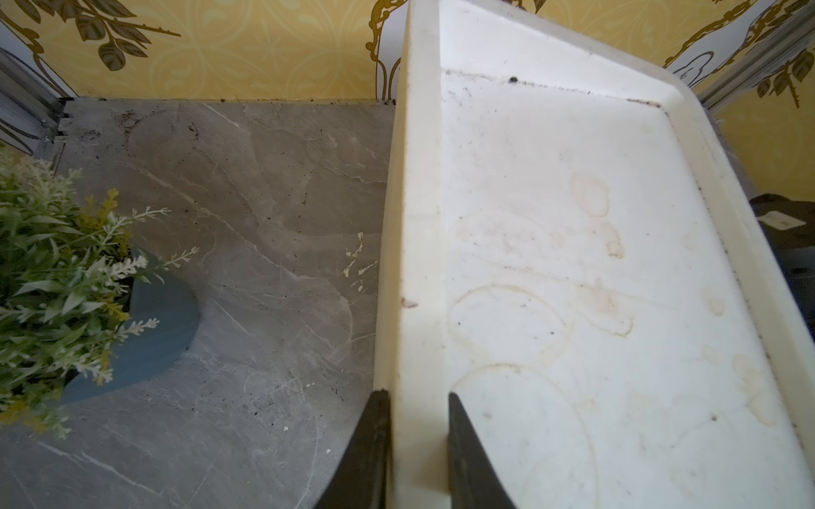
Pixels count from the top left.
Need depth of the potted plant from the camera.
16.5cm

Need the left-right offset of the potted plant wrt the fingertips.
19.2cm left

